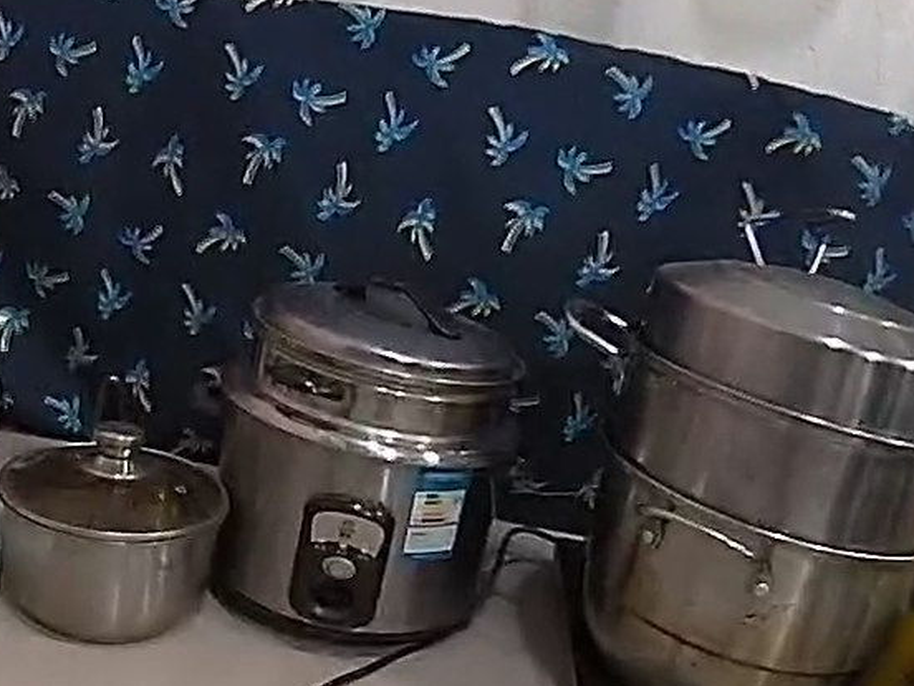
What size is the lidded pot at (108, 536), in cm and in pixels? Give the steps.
Actual size ≈ 17.0 cm
Opposite edges: (111, 431), (111, 645)
Size in the image = 645 - 431 = 214 px
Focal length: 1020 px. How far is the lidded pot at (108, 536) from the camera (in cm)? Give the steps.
Distance from the camera = focal length · actual size / size in the image = 1020 · 17.0 / 214 = 81.0 cm
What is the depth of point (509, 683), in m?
0.843
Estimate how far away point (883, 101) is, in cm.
99.8
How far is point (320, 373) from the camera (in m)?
0.773
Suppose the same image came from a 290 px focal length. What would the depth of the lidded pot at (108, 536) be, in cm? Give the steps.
Distance from the camera = focal length · actual size / size in the image = 290 · 17.0 / 214 = 23.0 cm
